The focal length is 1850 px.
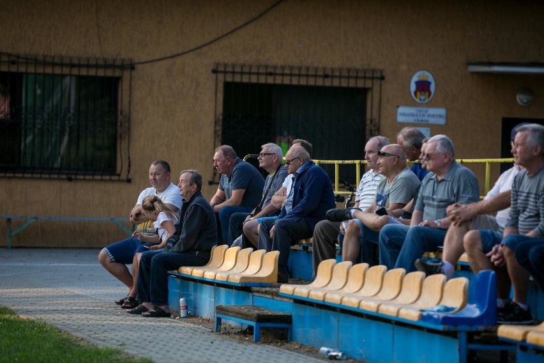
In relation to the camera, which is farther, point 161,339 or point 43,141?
point 43,141

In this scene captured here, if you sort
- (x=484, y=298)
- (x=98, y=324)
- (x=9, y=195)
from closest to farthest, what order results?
1. (x=484, y=298)
2. (x=98, y=324)
3. (x=9, y=195)

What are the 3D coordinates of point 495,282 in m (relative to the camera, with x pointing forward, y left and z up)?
(11.62, -1.41, -0.64)

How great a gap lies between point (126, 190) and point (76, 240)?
128cm

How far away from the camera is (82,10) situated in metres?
32.1

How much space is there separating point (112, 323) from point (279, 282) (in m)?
1.67

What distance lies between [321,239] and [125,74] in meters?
15.4

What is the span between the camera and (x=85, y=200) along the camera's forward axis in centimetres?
3231

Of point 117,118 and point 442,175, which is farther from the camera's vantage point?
point 117,118

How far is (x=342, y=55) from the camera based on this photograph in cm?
3322

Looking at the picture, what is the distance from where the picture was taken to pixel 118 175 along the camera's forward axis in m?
32.4

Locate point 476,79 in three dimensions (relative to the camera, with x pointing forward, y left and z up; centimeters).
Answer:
(3369, -372, 186)

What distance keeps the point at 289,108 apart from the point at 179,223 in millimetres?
13722

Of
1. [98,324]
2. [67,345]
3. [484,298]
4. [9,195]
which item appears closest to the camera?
[484,298]

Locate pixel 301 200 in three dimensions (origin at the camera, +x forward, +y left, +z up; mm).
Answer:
(18578, -292, -196)

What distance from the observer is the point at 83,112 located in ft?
107

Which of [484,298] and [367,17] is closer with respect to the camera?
[484,298]

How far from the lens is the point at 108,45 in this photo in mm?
32250

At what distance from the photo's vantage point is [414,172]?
1755cm

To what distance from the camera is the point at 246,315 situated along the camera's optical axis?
15.6 meters

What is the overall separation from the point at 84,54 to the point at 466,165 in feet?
23.2

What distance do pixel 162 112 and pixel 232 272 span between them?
582 inches

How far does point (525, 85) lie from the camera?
33.6m
